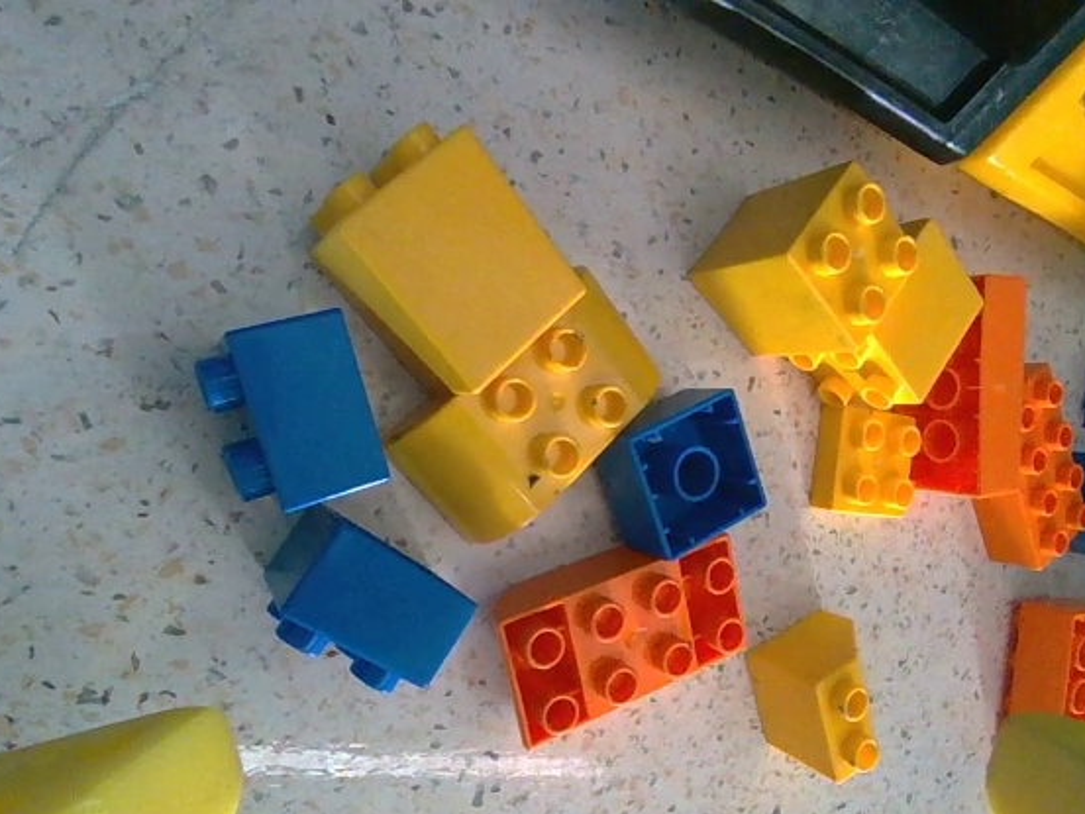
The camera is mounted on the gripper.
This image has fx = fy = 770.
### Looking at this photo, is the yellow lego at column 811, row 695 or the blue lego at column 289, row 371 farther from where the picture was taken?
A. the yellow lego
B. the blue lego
A

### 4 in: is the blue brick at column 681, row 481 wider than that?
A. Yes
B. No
B

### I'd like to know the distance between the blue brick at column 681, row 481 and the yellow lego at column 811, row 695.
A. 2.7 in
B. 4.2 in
A

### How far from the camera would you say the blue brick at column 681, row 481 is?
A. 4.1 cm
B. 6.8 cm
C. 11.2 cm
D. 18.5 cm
D

